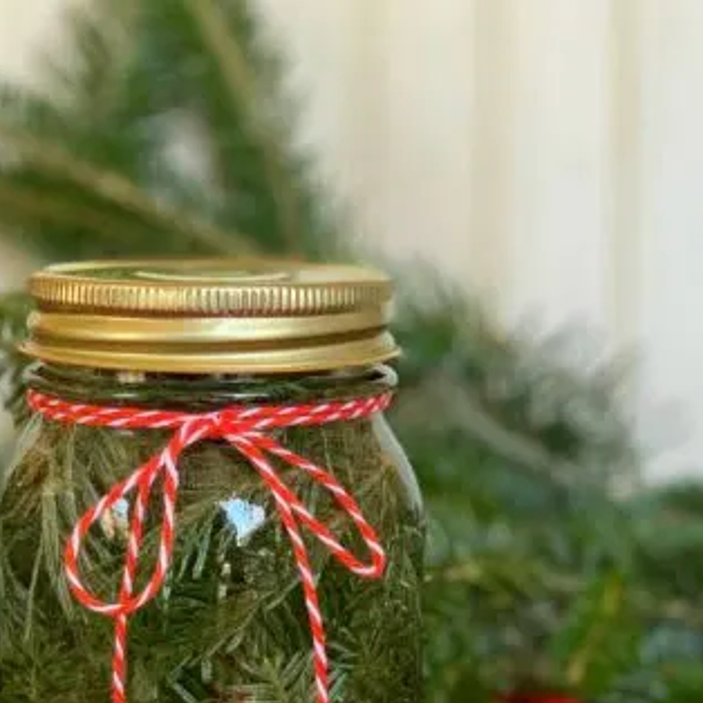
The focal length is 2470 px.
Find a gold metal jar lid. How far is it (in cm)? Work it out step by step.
Pixel: (211, 314)
Endpoints: (32, 314), (386, 319)
Size in pixels = √((386 - 32)² + (319 - 314)²) = 354 px
Actual size ≈ 7.3 cm
Distance = focal length × actual size / size in pixels = 2470 × 7.3 / 354 = 50.9 cm
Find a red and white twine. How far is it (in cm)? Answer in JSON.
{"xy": [164, 482], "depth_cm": 51.1}
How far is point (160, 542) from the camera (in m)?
0.515
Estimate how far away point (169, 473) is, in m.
0.510
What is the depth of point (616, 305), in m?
0.796
